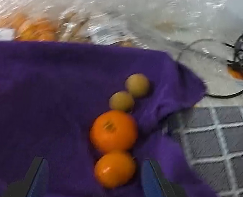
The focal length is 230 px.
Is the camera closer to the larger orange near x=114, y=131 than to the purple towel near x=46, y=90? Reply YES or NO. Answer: YES
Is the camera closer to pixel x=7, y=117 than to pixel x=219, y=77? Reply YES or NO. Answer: YES
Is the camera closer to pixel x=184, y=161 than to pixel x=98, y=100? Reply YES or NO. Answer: YES
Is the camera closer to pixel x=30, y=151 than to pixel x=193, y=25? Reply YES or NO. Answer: YES
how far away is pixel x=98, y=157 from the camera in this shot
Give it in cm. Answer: 21.0cm
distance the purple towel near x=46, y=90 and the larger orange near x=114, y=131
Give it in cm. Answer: 12.4cm
